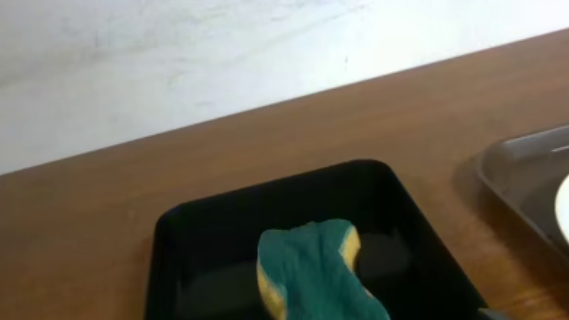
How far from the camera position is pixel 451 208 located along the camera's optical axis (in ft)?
1.246

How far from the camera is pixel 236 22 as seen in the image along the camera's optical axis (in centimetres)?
58.0

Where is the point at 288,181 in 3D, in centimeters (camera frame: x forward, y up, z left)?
(38.0, -1.7, -0.3)

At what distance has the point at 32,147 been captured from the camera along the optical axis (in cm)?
61.7

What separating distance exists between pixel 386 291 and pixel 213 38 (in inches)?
15.39

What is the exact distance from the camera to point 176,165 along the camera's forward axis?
0.542m

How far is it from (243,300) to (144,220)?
168mm

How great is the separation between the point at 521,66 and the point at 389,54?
0.497ft

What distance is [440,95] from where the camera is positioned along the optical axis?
557 millimetres

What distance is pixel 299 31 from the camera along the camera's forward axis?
59.7cm

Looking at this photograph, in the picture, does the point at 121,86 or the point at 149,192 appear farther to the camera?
the point at 121,86

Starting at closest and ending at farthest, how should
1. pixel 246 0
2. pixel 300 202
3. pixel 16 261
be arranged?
pixel 300 202 < pixel 16 261 < pixel 246 0

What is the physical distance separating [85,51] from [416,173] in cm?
41.5

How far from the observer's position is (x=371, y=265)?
1.116 feet

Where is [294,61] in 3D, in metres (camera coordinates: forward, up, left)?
(0.615, 0.126, -0.012)

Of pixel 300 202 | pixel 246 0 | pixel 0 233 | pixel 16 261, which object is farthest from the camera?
pixel 246 0

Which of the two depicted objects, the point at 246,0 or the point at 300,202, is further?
the point at 246,0

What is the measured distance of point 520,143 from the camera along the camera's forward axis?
1.383 ft

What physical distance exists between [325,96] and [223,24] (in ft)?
0.522

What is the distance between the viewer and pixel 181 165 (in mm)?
540

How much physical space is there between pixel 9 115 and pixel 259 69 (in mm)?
336

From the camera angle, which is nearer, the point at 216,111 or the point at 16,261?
the point at 16,261

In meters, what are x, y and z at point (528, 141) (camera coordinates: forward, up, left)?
(0.421, 0.015, -0.205)
